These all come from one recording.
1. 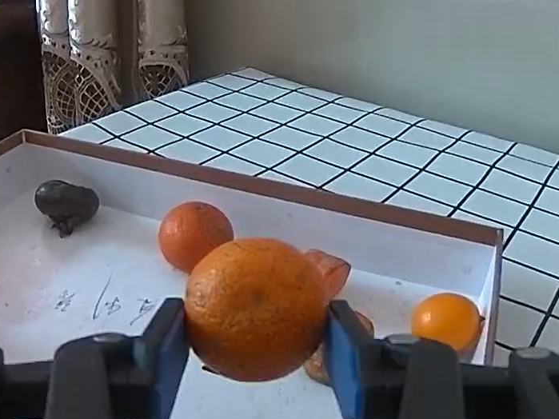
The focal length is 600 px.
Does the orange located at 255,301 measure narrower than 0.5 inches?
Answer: no
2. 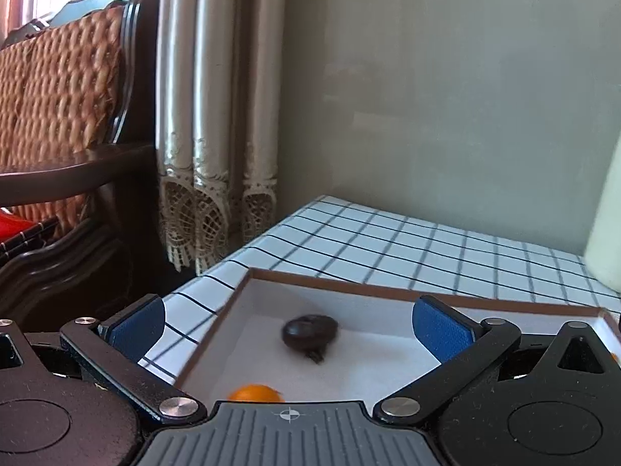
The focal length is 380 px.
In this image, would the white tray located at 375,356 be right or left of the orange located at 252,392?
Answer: right
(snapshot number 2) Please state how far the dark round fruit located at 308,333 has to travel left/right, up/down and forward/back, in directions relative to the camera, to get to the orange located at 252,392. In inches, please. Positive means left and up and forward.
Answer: [+1.4, -0.6, -2.6]
